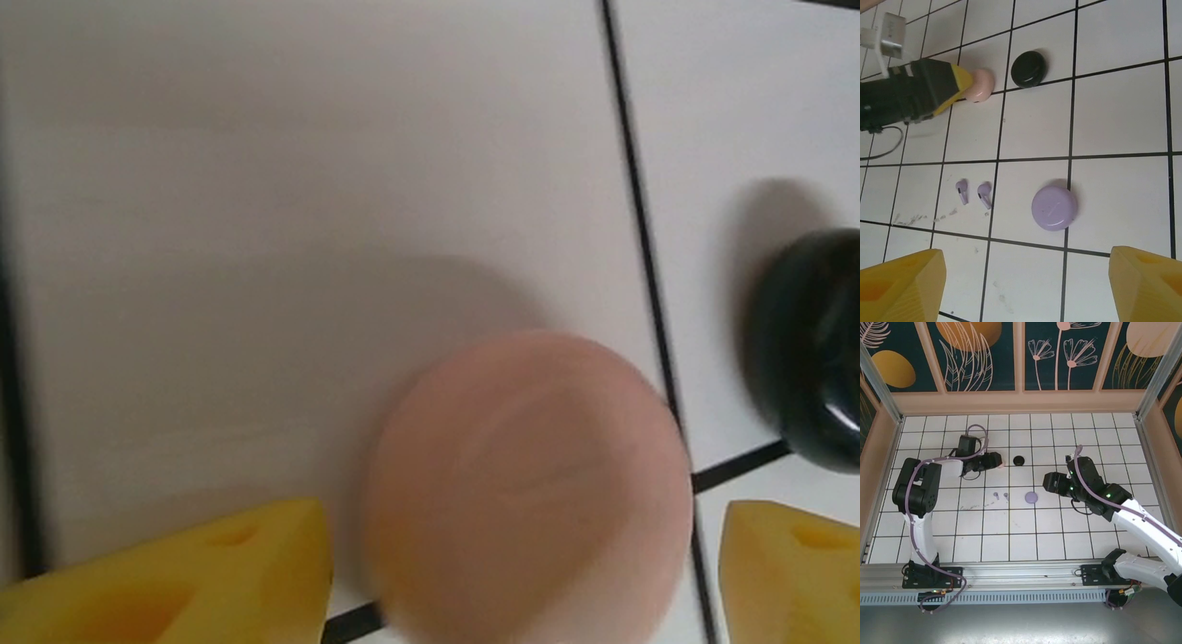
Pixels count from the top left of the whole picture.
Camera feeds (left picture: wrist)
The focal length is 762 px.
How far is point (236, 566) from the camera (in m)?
0.073
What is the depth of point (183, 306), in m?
0.094
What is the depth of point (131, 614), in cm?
7.1
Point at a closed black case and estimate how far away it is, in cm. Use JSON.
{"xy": [849, 351], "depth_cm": 14.1}
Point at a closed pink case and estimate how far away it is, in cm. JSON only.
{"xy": [529, 514], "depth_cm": 9.7}
